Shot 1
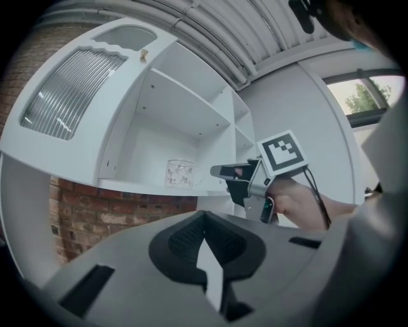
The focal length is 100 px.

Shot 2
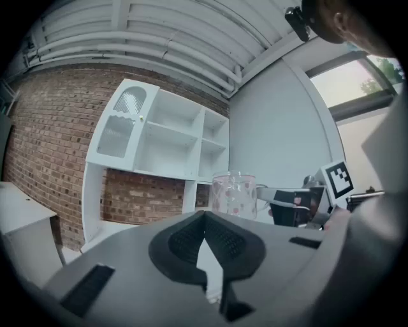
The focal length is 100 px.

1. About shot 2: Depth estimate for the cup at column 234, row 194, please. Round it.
The cup at column 234, row 194 sits about 15 cm away.
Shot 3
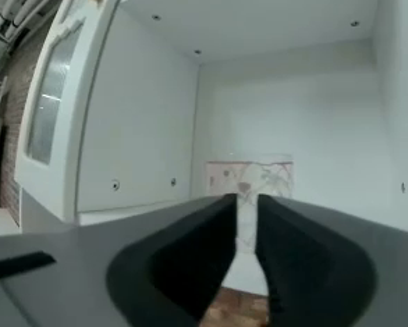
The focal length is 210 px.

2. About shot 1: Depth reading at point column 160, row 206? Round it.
I'd say 46 cm.
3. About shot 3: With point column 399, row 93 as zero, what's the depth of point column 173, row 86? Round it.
Point column 173, row 86 is farther by 21 cm.
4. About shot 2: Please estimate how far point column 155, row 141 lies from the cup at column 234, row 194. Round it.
Looks like 83 cm.
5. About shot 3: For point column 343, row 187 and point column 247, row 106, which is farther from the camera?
Point column 247, row 106 is the more distant one.
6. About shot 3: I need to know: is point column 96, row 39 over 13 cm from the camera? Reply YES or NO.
YES
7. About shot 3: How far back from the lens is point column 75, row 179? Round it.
Around 27 cm.
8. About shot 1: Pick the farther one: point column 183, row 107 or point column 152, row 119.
My answer is point column 152, row 119.
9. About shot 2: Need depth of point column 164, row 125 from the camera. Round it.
The camera is 61 cm from point column 164, row 125.
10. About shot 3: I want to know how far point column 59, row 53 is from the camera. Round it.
I'd estimate 35 cm.
